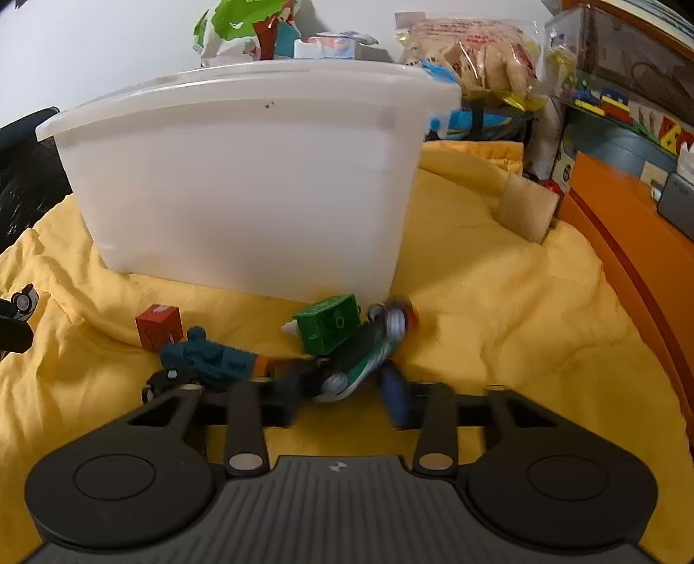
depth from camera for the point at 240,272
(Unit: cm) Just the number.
19.4
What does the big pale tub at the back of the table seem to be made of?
Translucent white plastic
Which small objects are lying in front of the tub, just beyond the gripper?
A red block, a teal toy, a green block and a blurry dark-and-white object
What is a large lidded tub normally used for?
It is used for storing and carrying things.
